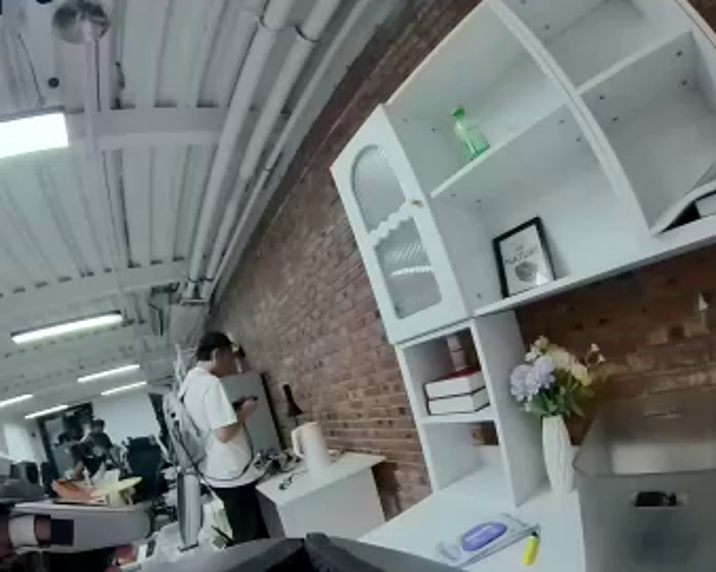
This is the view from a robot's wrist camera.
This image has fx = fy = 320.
Between the spot at pixel column 246, row 376 and the spot at pixel column 205, row 368, the object deeper in the scene is the spot at pixel column 246, row 376.
Between the spot at pixel column 58, row 142 and the spot at pixel column 96, row 169, the one that comes first in depth is the spot at pixel column 58, row 142.
Given the spot at pixel column 560, row 161 and the spot at pixel column 45, row 366, the farther one from the lens is the spot at pixel column 45, row 366.
The segment joining the spot at pixel column 205, row 368 and the spot at pixel column 246, row 376 has a length of 1.04 meters.
Measured from the camera, the spot at pixel column 83, row 182 is 1.73 meters away.
The straight-line distance between the spot at pixel column 45, row 366 and the spot at pixel column 58, row 142 is 3.59 meters.
